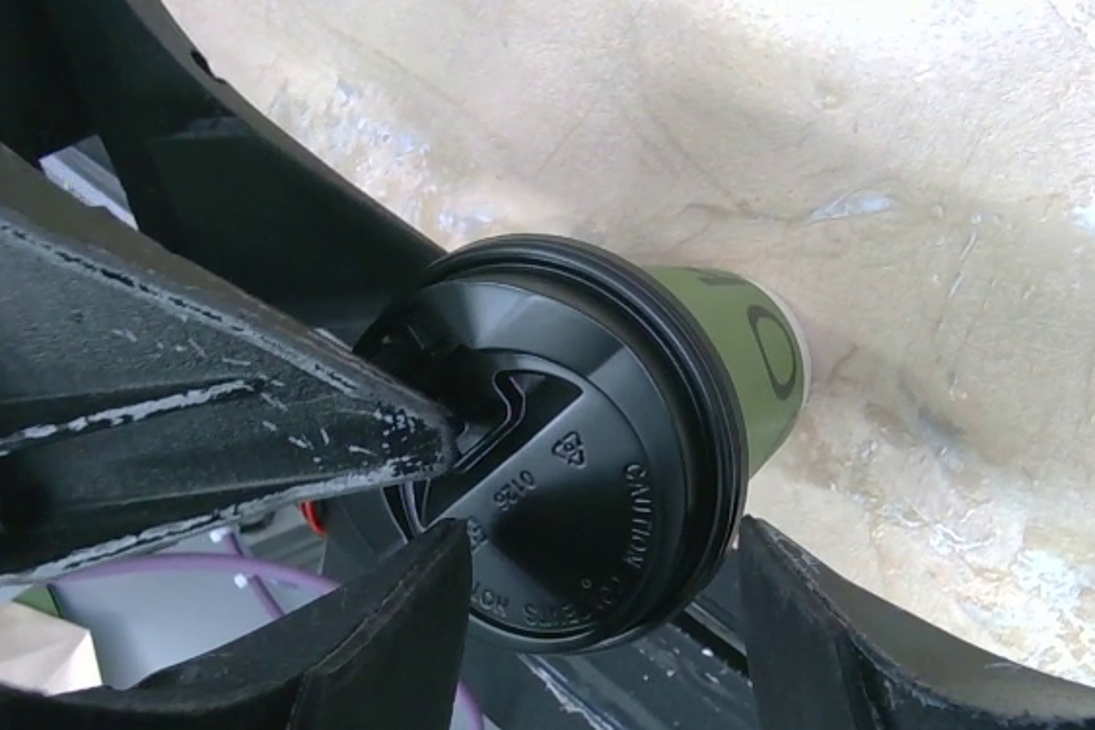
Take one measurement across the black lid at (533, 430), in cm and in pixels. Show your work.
Real span ~ 8.0 cm
Opposite edges: (387, 315), (713, 571)
Span in pixels = sqrt((713 - 387)**2 + (571 - 315)**2) = 415 px
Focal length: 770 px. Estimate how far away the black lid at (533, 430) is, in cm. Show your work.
Distance = focal length * real span / span in pixels = 770 * 8.0 / 415 = 14.8 cm
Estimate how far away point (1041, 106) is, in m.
0.186
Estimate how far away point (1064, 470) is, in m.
0.204
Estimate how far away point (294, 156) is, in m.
0.178
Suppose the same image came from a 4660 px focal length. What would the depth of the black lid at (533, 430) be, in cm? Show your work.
Distance = focal length * real span / span in pixels = 4660 * 8.0 / 415 = 89.8 cm
